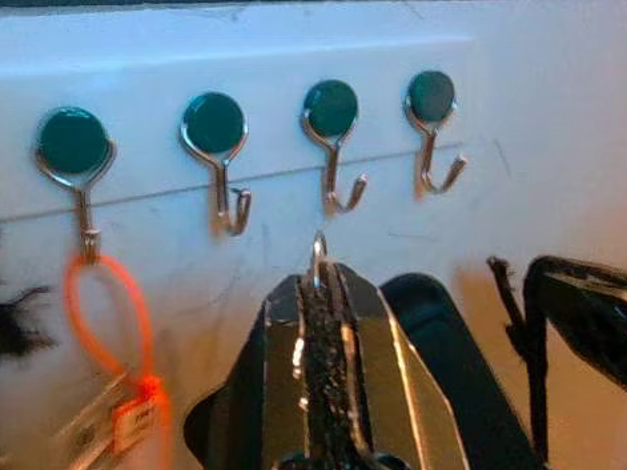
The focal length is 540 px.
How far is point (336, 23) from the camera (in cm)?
17.8
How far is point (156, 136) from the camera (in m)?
0.16
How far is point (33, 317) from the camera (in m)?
0.15
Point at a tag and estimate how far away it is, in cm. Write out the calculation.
Pixel: (136, 416)
Edges: (113, 425), (152, 425)
Size in the image = 152 − 113 = 39 px
True size ≈ 1.2 cm
Distance from the camera = focal length × true size ÷ size in the image = 540 × 1.2 ÷ 39 = 16.6 cm
